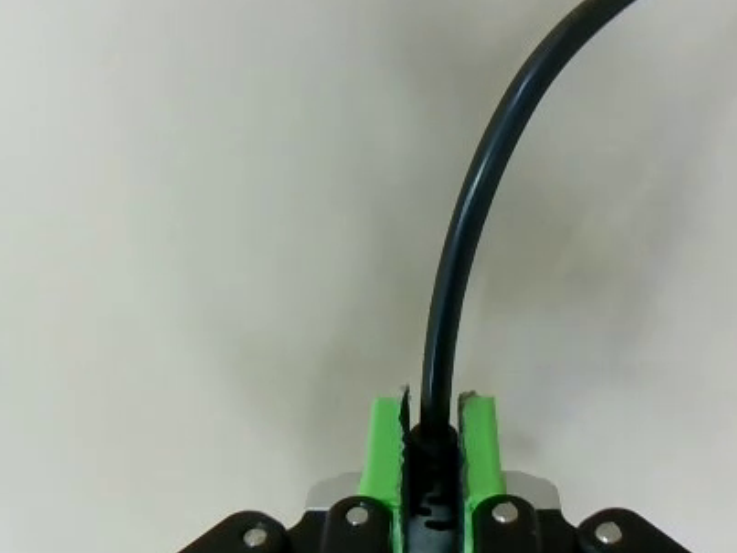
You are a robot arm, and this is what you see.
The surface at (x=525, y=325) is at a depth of 19 centimeters.
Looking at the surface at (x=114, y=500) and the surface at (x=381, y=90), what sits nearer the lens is the surface at (x=381, y=90).
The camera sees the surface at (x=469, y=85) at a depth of 17 centimeters.
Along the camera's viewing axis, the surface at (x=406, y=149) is 18 centimeters out.
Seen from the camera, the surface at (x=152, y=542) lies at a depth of 24 centimeters.
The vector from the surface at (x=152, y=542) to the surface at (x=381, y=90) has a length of 19 centimeters.
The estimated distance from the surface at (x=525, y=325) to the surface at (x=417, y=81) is 8 centimeters.
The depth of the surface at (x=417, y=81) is 17 centimeters.
